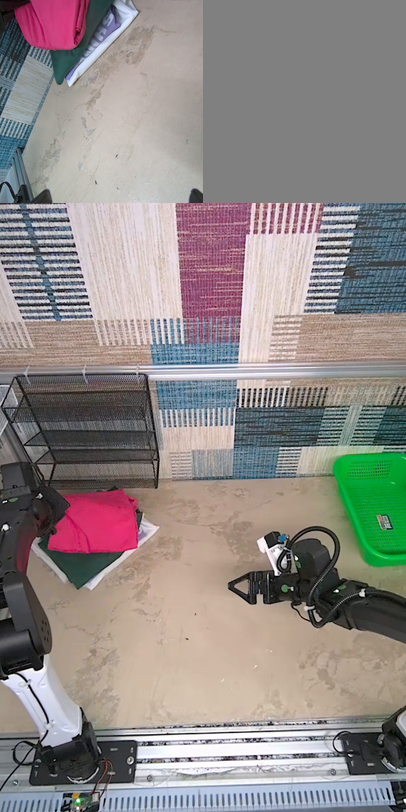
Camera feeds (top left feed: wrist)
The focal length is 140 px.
Question: To line the hand up with the white t-shirt at pixel (127,12), how far left or right, and how far up or down? Roughly is fine.
Answer: right 1 in and up 6 in

Question: Say how far the tool tip is from the dark green t-shirt at pixel (73,58). Roughly is fine.
Answer: 14 in

